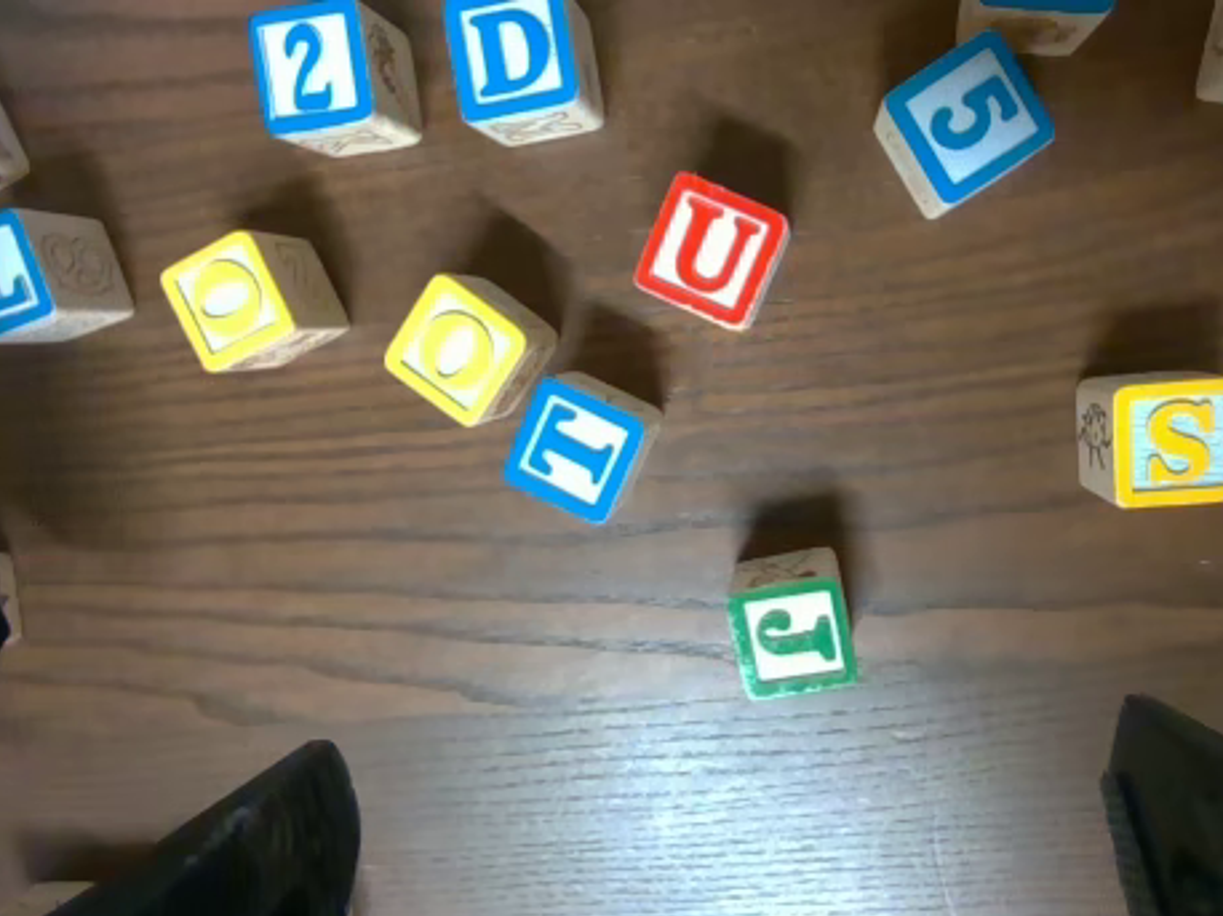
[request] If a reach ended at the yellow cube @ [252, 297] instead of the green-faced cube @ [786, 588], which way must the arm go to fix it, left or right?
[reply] right
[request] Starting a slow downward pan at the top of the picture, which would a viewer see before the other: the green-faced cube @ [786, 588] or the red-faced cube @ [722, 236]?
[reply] the red-faced cube
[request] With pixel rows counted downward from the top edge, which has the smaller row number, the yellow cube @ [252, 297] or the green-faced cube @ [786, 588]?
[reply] the yellow cube
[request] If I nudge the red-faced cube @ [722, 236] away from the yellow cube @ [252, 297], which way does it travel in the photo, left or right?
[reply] right
